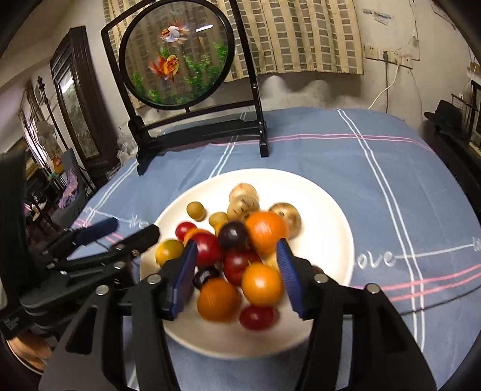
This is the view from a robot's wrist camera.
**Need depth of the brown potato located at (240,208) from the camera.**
About 218 mm

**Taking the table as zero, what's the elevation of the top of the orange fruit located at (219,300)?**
About 54 mm

